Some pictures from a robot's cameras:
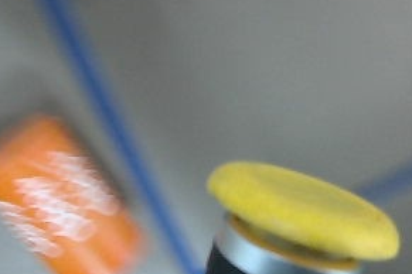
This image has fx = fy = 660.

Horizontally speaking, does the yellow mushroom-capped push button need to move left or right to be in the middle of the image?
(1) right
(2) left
2
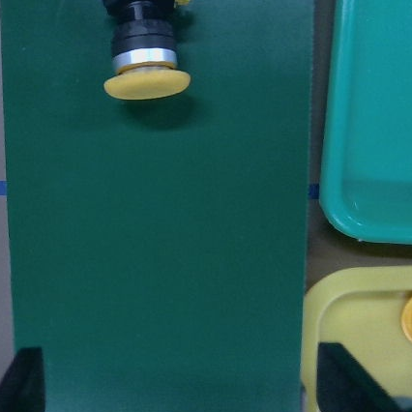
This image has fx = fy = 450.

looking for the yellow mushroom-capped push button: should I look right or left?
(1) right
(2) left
2
